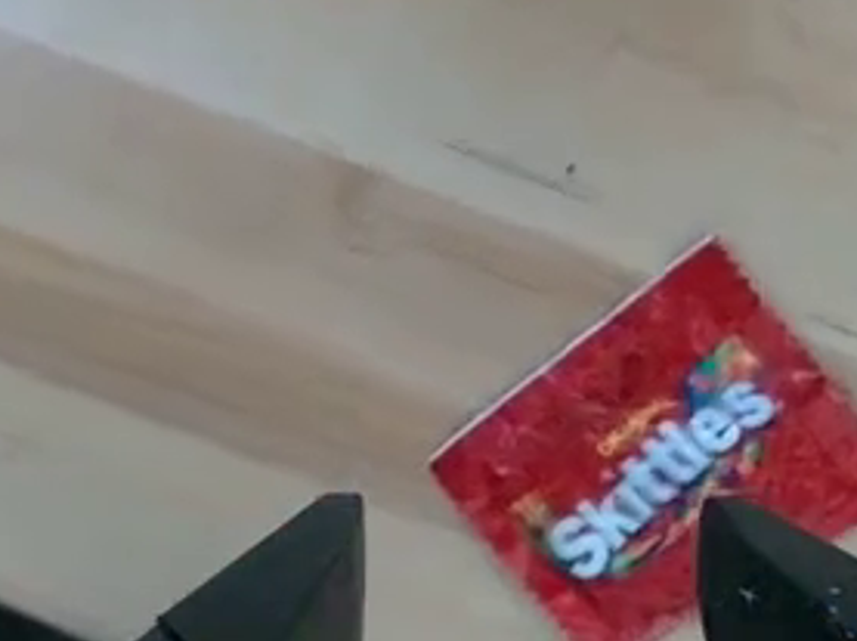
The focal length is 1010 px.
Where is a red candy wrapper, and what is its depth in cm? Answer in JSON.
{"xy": [685, 407], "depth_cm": 22.4}
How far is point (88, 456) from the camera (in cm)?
25.5
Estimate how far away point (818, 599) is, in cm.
8.1
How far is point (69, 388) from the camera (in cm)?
25.2
